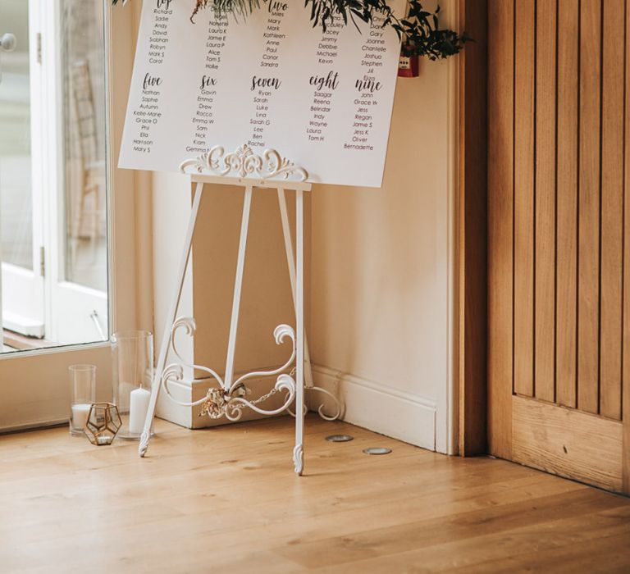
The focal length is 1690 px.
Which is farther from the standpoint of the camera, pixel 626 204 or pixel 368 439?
pixel 368 439

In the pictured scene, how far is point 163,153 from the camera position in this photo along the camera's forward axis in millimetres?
5058

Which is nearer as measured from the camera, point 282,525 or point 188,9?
point 282,525

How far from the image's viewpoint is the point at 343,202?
5.80 m

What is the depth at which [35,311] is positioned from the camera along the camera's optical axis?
5754mm

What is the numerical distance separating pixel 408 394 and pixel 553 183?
40.5 inches

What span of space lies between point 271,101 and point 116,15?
3.80ft

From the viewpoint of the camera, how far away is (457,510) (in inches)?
171

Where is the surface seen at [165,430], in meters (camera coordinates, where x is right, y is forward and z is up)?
(-0.51, 5.70, -0.49)

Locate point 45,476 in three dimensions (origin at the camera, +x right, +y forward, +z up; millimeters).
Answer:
(-776, 4854, -544)

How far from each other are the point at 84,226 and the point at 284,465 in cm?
138

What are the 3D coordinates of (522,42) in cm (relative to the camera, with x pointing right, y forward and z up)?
(59, 479, 70)

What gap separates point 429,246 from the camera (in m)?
5.20

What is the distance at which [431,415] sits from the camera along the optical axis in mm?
5255

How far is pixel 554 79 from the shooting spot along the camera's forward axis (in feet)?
15.2

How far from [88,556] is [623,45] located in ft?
6.09

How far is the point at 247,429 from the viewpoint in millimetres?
5716

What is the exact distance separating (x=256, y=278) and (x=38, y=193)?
0.80 meters

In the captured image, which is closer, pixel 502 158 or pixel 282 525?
pixel 282 525

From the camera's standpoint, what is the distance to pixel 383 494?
456 centimetres

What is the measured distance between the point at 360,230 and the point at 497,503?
1.50 m
